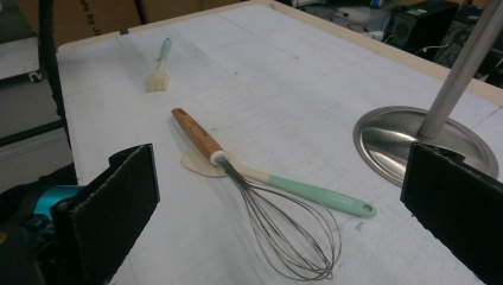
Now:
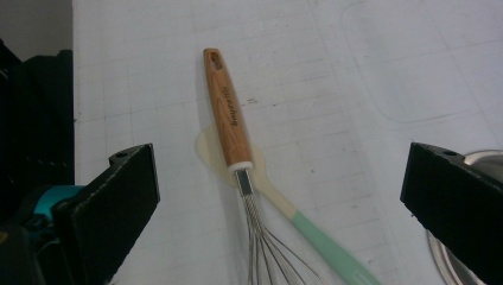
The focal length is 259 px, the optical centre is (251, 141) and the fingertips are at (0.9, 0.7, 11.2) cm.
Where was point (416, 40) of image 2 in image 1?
[305, 76]
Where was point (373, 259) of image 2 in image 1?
[338, 187]
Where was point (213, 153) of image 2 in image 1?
[195, 161]
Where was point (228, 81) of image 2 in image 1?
[193, 120]
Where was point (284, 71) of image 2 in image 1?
[230, 110]
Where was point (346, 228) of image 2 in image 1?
[311, 175]
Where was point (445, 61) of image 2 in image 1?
[326, 80]
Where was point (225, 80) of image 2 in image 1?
[192, 119]
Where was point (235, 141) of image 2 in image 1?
[210, 142]
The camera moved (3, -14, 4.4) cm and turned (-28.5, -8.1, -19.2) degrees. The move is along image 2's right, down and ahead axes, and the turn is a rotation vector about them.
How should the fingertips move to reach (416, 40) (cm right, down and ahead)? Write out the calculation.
In image 1: (305, 76)
Lens distortion: small
With the camera's turn undone = (305, 76) rotated by (28.5, 8.1, 19.2) degrees = (419, -62)
Parallax in y = -62 - 40 = -102 px
Pixels from centre = -62 - 141 = -203 px
Depth = (focal length * move down - pixels from centre * move ahead) / parallax = (259 * (-14) - (-203) * 4.4) / (-102) = (-3626 - (-893.2)) / (-102) = -2732.8 / (-102) = 26.8 cm
Right of the camera ~ 17.3 cm
Down from the camera ~ -10.6 cm
From the fingertips = (right, down, depth) - fingertips = (17.3, -10.6, 26.8) - (0.9, 0.7, 11.2) = (16.4, -11.3, 15.6) cm
Would the fingertips close on that exact spot? no
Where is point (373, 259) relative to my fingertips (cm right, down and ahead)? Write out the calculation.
In image 1: (338, 187)
Lens distortion: small
With the camera's turn undone = (338, 187) rotated by (28.5, 8.1, 19.2) degrees = (383, 91)
Parallax in y = 91 - 259 = -168 px
Pixels from centre = 91 - 141 = -50 px
Depth = (focal length * move down - pixels from centre * move ahead) / parallax = (259 * (-14) - (-50) * 4.4) / (-168) = (-3626 - (-220)) / (-168) = -3406 / (-168) = 20.3 cm
Right of the camera = (x - centre x) * depth / focal length = (373 - 251) * 20.3 / 259 = 9.6 cm
Down from the camera = (y - centre y) * depth / focal length = (259 - 141) * 20.3 / 259 = 9.2 cm
From the fingertips = (right, down, depth) - fingertips = (9.6, 9.2, 20.3) - (0.9, 0.7, 11.2) = (8.7, 8.5, 9.1) cm
Would the fingertips close on that exact spot? no
